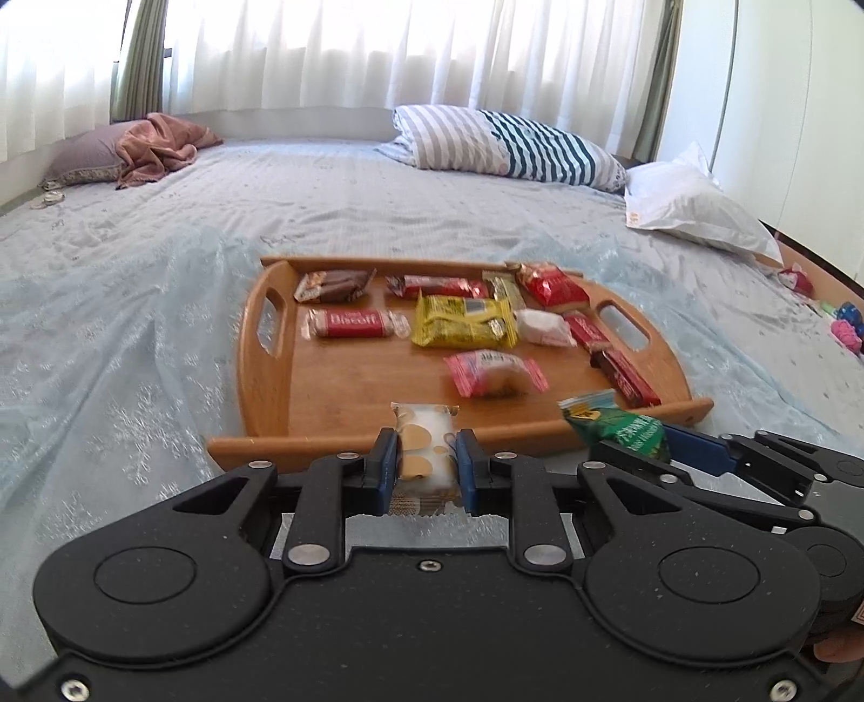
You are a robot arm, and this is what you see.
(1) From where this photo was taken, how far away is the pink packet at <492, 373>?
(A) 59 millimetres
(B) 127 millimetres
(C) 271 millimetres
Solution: C
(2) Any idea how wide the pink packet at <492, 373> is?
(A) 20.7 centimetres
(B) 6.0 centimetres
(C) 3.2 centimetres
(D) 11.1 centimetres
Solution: C
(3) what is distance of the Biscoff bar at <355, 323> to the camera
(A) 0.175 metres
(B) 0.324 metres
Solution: B
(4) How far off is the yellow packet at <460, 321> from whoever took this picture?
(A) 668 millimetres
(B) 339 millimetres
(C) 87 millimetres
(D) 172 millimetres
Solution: B
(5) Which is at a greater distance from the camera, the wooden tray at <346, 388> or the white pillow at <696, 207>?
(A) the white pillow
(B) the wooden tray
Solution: A
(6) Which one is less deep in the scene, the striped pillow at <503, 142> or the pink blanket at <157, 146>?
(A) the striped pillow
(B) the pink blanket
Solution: B
